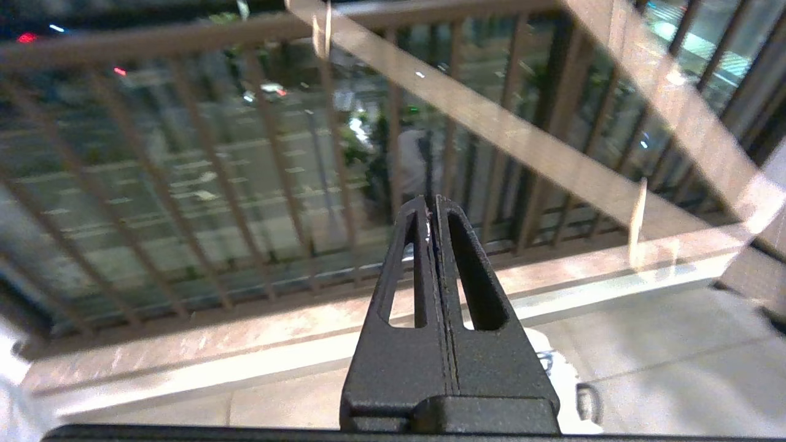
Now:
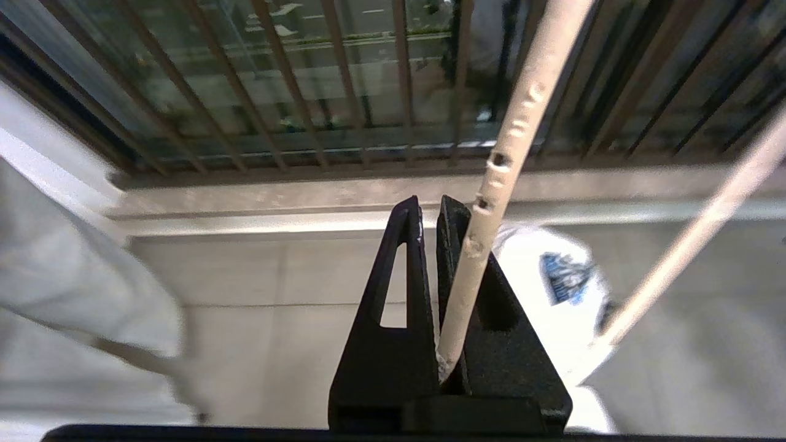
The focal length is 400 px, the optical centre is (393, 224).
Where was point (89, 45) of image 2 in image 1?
[21, 203]
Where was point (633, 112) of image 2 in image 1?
[545, 208]
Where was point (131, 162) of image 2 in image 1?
[45, 329]
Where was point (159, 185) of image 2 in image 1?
[81, 348]
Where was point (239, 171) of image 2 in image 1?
[179, 317]
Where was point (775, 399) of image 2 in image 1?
out of view
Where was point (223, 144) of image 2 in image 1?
[161, 291]
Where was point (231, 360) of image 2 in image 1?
out of view
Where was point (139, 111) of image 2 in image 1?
[68, 267]
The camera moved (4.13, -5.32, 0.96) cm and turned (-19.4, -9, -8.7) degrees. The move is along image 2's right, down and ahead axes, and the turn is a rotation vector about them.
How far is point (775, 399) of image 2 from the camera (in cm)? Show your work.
Same point in image 1: out of view, so can't triangulate
Depth by eye ~ 117.4 cm
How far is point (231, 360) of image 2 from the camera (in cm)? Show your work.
Same point in image 1: out of view, so can't triangulate
Depth by eye ~ 135.7 cm
